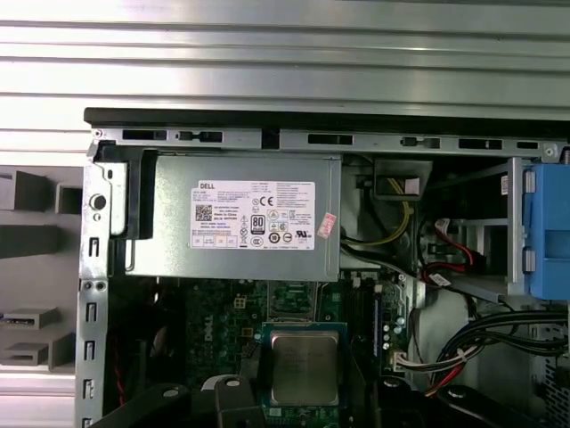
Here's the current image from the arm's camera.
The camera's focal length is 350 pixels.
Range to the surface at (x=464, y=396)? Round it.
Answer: 0.10 metres
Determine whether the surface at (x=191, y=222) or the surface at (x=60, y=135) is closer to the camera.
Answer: the surface at (x=191, y=222)
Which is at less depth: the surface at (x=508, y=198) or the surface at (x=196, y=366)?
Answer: the surface at (x=508, y=198)
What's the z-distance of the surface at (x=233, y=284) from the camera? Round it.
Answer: 0.36 metres
